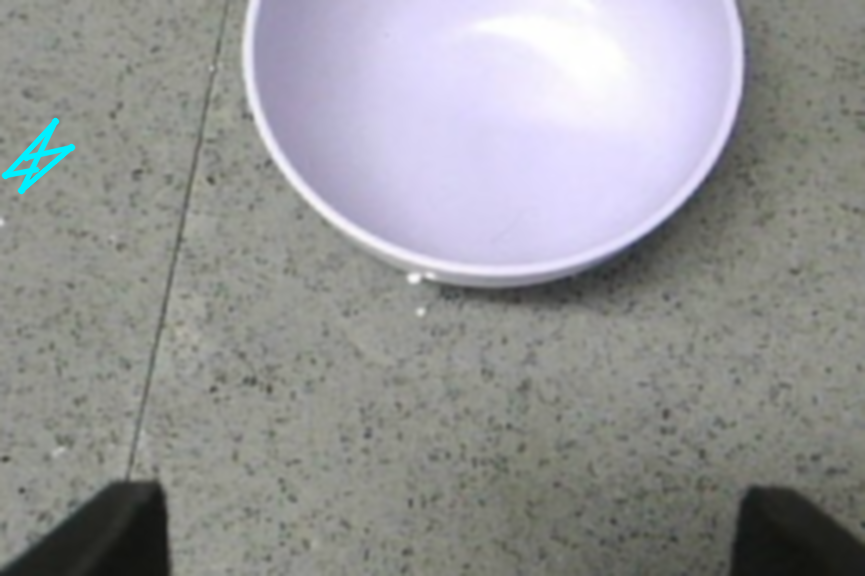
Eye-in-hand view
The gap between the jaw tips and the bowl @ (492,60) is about 25 cm.
